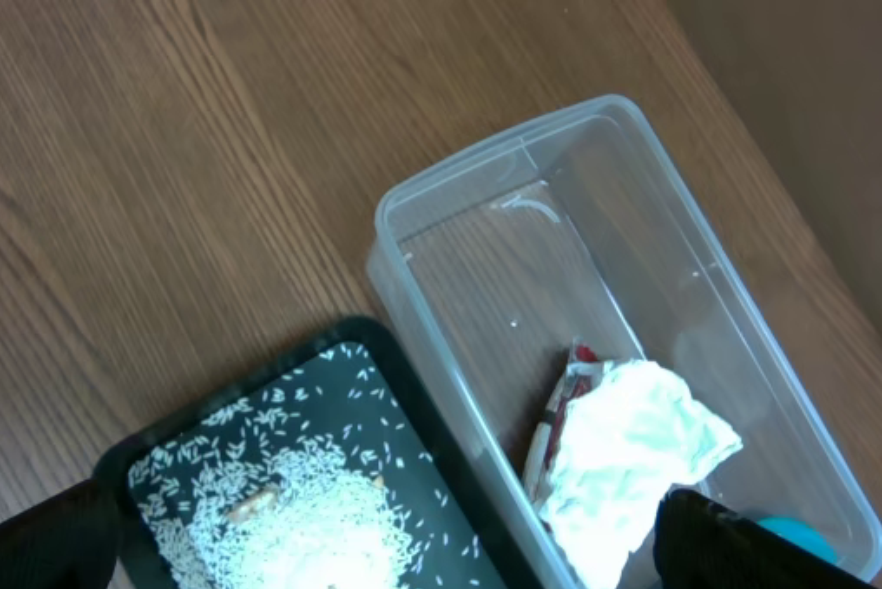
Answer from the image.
### How far is the black tray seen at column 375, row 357 from me, looking through this camera?
A: 56.0in
B: 109.8in
C: 28.6in
D: 14.6in
D

### Say whether the black tray is left of the gripper.
A: No
B: Yes
B

